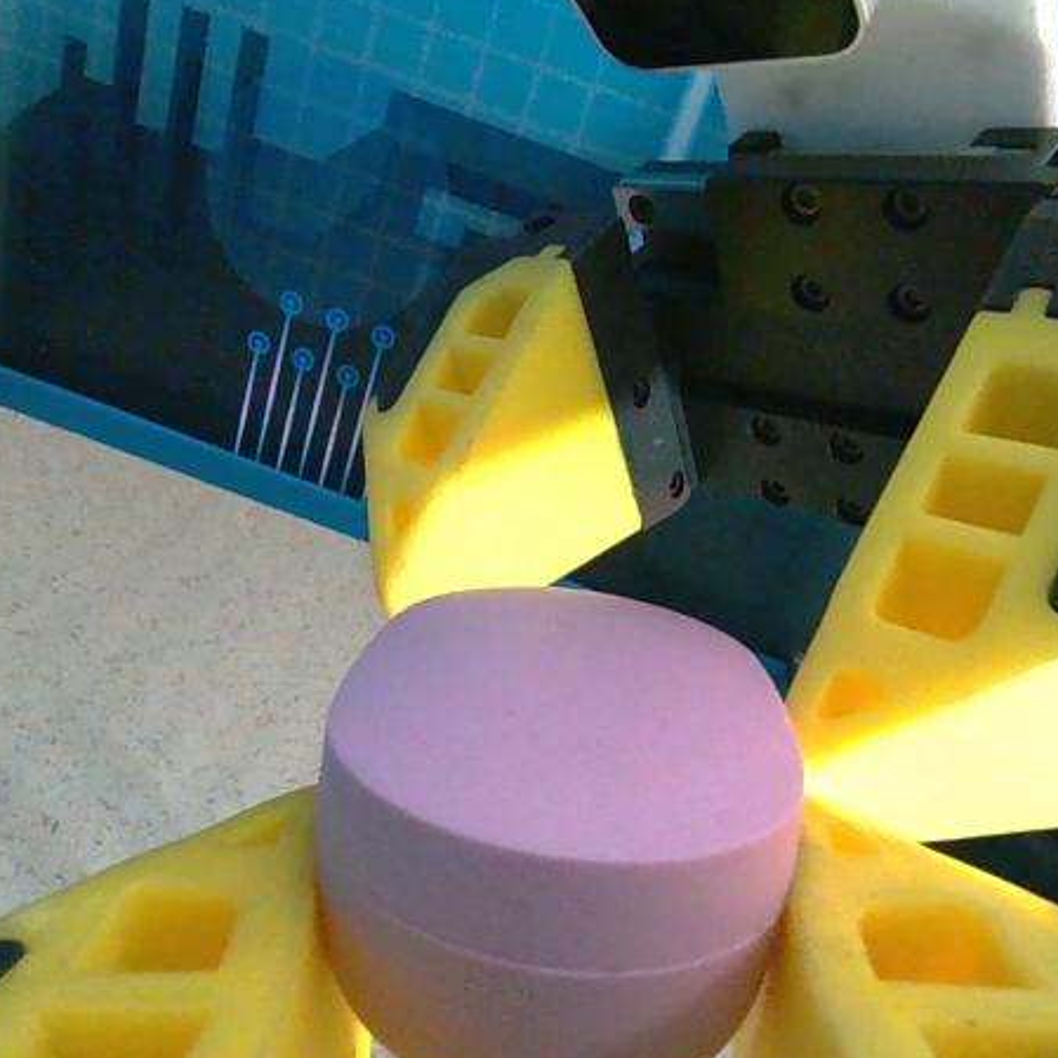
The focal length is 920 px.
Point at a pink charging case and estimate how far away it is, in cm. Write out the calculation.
Location: (557, 811)
Edge pixels: (316, 836), (797, 836)
Apparent size = 797 - 316 = 481 px
Real size ≈ 3.5 cm
Distance = focal length · real size / apparent size = 920 · 3.5 / 481 = 6.7 cm
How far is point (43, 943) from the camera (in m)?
0.061
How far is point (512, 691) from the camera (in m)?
0.074
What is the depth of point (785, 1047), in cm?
6.2
